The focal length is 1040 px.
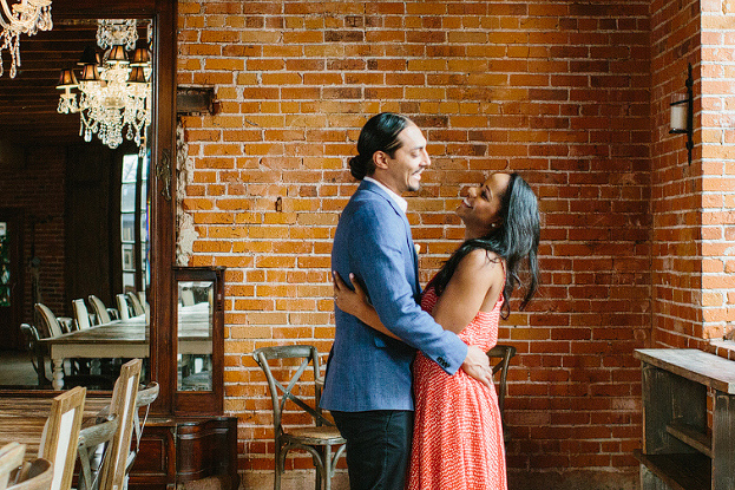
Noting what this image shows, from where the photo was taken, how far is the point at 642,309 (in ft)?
19.3

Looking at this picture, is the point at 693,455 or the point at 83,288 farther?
the point at 83,288

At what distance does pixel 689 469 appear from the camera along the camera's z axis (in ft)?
14.0

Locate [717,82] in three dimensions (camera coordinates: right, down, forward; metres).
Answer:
(1.69, -0.78, 4.90)

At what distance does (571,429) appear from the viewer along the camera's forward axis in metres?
5.88

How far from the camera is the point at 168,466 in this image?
566 cm

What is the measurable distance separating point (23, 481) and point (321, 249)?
3592 millimetres

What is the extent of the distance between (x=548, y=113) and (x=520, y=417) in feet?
5.70

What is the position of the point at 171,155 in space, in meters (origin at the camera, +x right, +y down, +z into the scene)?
(-1.09, -0.50, 5.91)

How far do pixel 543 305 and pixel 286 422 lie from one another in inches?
63.8

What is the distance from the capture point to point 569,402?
19.3ft

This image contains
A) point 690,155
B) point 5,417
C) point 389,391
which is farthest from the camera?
point 690,155

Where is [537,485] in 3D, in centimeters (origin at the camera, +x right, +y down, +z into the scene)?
(97, 137, 588)

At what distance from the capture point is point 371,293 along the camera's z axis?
3.09 metres

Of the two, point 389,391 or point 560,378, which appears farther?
point 560,378

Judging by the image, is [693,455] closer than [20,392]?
Yes

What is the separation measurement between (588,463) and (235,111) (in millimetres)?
2836

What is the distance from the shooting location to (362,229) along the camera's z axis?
3.13 m

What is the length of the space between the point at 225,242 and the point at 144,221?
1.87 feet

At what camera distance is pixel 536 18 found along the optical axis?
5893mm

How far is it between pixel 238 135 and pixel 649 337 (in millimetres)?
2606

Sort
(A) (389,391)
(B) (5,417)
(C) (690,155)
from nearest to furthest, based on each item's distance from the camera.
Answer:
1. (A) (389,391)
2. (B) (5,417)
3. (C) (690,155)

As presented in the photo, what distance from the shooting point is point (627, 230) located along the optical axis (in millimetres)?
5888
